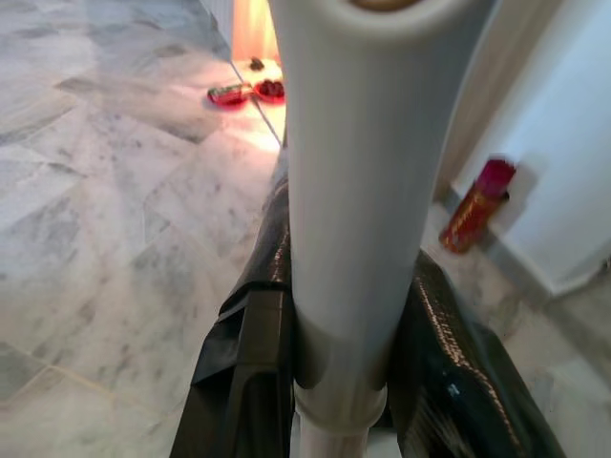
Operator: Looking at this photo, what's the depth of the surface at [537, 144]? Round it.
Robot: 1.00m
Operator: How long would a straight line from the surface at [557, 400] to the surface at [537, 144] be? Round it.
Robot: 0.63m
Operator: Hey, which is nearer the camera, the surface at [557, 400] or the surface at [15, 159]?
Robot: The surface at [557, 400]
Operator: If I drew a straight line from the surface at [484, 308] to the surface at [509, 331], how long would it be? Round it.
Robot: 0.08m
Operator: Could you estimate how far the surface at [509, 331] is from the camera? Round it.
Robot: 1.02m
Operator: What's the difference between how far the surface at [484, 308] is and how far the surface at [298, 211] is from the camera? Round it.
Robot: 1.00m
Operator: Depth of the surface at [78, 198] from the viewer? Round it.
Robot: 1.06m
